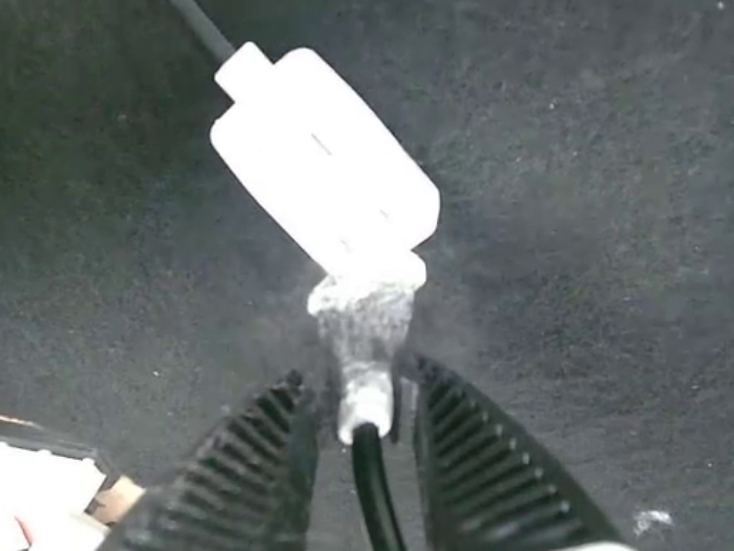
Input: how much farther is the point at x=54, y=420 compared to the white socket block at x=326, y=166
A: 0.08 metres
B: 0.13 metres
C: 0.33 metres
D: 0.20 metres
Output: A
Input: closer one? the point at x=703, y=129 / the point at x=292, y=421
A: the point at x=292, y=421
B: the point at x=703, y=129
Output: A
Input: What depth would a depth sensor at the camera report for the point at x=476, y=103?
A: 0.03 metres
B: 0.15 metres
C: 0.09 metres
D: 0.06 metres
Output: B
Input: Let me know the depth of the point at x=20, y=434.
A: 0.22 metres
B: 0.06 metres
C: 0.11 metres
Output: A
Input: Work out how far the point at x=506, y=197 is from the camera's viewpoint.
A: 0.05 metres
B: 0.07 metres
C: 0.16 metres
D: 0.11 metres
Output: C
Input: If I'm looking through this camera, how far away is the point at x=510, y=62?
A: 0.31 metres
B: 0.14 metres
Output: B
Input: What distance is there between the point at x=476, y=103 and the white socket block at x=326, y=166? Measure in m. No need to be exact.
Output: 0.04 metres
